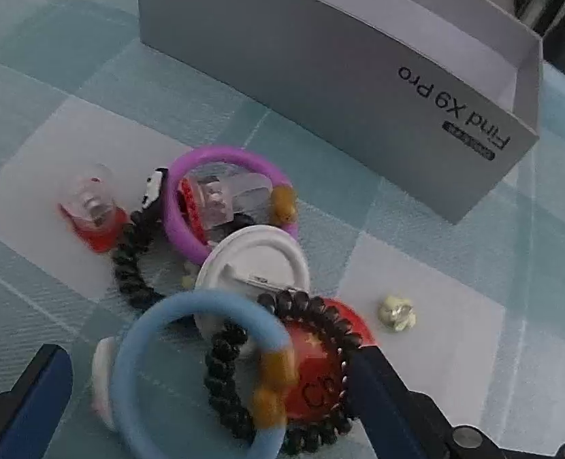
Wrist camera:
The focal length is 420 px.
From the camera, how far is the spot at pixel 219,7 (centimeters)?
15.5 cm
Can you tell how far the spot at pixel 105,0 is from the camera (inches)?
8.2 in
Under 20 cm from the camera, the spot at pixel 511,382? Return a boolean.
true
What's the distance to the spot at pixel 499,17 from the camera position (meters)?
0.178 m
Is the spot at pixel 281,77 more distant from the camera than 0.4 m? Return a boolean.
false
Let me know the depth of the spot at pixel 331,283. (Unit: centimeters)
15.0 cm
